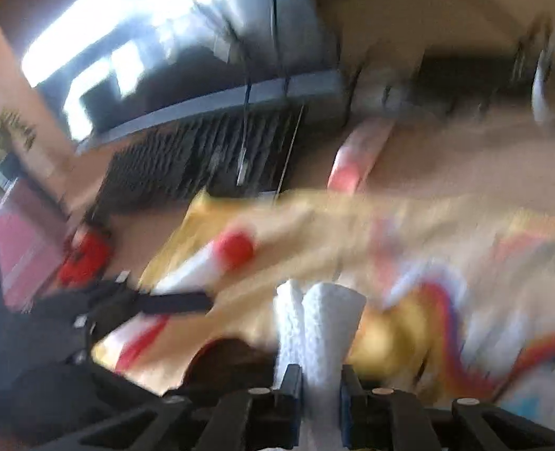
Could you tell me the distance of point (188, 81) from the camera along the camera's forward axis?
1.387 ft

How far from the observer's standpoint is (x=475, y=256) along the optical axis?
23.9 centimetres

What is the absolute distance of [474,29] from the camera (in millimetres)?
334

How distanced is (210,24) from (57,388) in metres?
0.328

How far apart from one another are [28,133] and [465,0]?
1.277 m

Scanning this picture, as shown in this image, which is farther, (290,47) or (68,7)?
(68,7)

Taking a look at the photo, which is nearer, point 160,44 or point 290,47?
point 290,47

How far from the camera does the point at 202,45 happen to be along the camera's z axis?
1.206 ft

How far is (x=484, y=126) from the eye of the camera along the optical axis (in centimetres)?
32.4

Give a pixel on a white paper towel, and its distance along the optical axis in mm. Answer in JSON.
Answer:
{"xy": [321, 327], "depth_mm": 124}

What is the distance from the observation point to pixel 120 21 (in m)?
0.409

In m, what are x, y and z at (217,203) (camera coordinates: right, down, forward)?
(-0.064, -0.025, 0.424)

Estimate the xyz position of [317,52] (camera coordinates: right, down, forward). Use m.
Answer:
(0.029, -0.138, 0.292)

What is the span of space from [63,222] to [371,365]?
70.8 centimetres

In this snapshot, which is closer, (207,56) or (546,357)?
(546,357)

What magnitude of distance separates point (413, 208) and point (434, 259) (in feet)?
0.187

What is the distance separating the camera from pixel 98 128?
65.0 cm

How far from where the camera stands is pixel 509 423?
0.212ft
